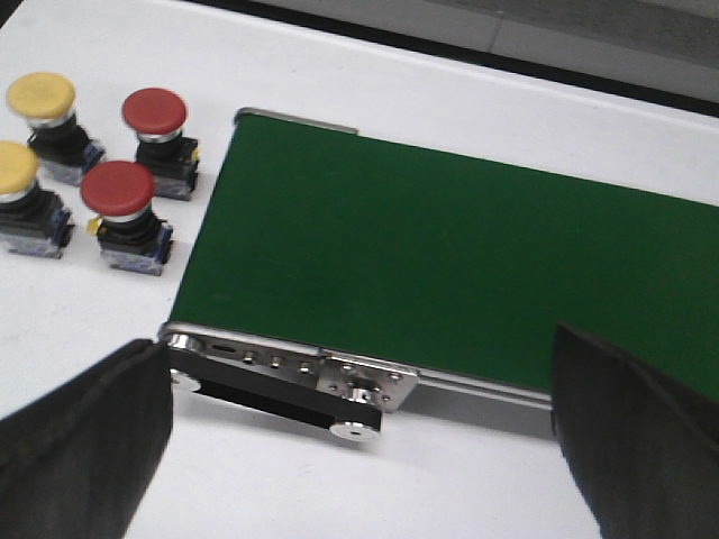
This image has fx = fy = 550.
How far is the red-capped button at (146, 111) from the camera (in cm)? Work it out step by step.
Real size ≈ 3.6 cm
Edge pixels: (123, 111), (185, 111)
Size in the image = 185 - 123 = 62 px
Depth = focal length · real size / size in the image = 550 · 3.6 / 62 = 31.9 cm
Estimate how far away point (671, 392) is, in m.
0.075
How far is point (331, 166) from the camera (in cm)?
34.2
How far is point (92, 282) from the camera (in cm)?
35.5
